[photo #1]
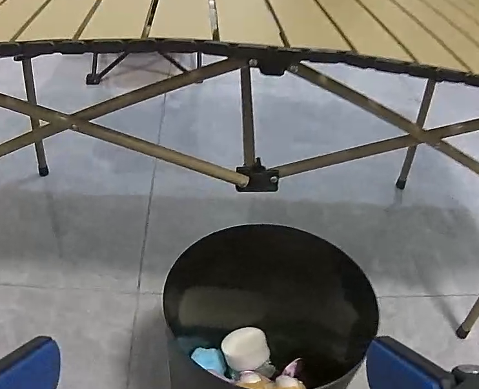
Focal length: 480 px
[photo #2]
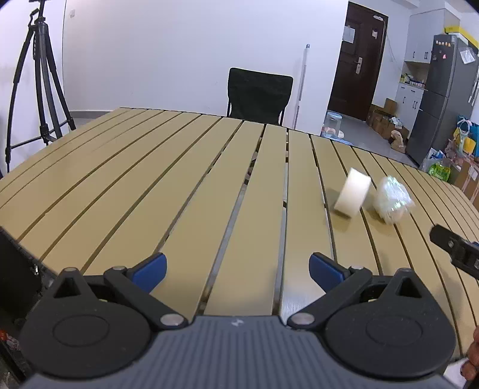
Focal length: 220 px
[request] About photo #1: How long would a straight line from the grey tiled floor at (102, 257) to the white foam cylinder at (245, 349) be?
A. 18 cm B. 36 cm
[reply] B.
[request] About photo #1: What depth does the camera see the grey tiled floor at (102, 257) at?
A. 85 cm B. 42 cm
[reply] A.
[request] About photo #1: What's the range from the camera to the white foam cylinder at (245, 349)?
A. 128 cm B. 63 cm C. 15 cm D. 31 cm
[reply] B.
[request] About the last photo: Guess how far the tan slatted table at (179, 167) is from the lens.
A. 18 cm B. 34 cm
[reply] B.
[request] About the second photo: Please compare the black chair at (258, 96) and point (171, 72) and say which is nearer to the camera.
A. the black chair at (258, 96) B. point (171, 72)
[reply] A.
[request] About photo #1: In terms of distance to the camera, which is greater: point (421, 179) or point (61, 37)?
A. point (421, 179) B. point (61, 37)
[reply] A.
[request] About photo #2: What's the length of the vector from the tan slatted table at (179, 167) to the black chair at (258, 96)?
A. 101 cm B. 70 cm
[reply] A.
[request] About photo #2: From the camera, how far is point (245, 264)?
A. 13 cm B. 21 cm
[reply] B.
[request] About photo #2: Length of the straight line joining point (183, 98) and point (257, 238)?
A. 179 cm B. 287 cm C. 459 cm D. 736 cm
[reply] A.
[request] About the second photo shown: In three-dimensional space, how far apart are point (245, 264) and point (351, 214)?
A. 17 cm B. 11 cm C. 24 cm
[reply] A.
